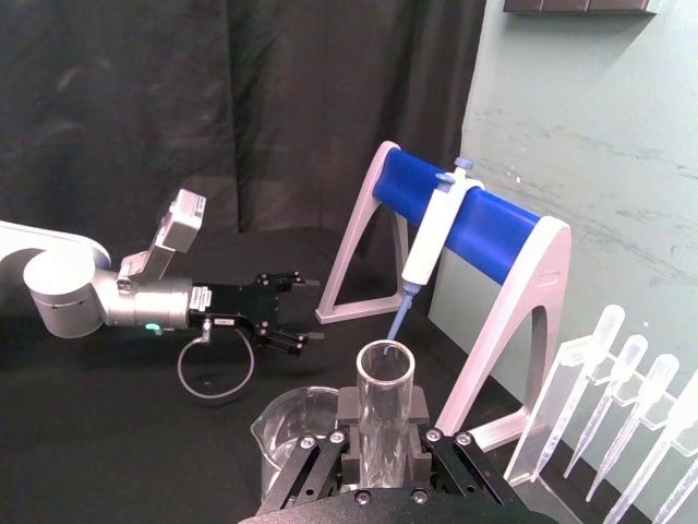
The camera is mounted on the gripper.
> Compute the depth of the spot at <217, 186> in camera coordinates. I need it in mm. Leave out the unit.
844
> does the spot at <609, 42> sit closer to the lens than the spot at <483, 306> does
yes
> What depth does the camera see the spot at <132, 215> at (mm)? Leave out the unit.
809
